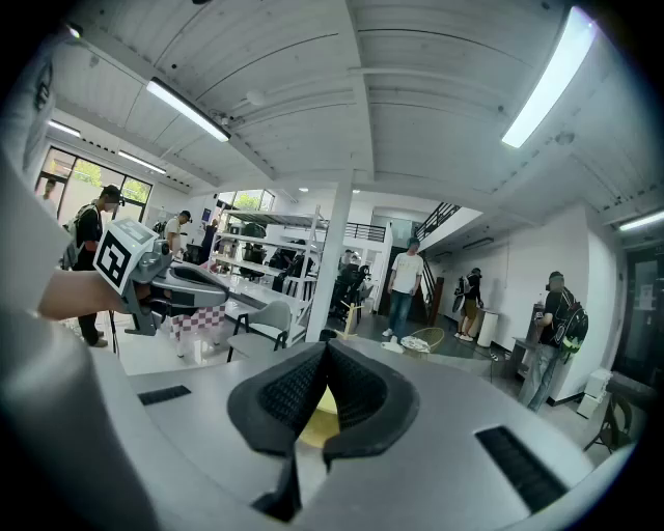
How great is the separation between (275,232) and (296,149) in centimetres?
524.7

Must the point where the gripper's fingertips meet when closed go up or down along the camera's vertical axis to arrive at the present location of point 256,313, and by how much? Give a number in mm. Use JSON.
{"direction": "down", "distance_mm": 476}

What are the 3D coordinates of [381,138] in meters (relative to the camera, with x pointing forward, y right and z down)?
(1.605, 0.639, -1.558)

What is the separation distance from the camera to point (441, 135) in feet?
4.074

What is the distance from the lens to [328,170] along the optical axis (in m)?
2.555

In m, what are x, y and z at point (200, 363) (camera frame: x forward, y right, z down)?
(1.183, -1.350, 1.053)

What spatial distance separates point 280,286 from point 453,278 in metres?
5.472

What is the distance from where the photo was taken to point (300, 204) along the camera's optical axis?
21.066 feet

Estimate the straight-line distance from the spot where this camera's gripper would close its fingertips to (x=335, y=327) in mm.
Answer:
2613

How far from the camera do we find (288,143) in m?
1.987

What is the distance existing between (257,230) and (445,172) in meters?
3.102

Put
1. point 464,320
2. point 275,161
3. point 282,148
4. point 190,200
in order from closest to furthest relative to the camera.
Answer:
point 282,148 < point 275,161 < point 464,320 < point 190,200

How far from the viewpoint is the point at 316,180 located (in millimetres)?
2606

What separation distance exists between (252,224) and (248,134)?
1446 millimetres

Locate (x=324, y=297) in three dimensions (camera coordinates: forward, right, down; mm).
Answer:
(2318, -90, 518)

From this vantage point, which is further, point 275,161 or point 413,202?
point 413,202

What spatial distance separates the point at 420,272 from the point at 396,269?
38.9cm

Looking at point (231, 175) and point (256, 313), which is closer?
point (256, 313)

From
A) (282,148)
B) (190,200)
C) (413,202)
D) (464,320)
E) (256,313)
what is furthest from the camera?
(413,202)

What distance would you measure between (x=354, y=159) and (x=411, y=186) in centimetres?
98.4

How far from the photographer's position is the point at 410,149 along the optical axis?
5.390 ft

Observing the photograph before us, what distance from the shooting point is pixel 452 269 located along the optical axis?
15.265 ft

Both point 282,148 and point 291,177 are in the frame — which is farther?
point 291,177

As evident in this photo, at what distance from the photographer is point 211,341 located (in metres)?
1.603

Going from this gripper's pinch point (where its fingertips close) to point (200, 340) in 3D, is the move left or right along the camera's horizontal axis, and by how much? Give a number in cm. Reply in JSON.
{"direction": "left", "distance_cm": 163.5}

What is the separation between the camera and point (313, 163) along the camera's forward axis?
2.416 metres

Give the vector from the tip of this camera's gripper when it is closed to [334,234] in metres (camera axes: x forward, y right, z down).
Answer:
(2.257, 0.074, -0.480)
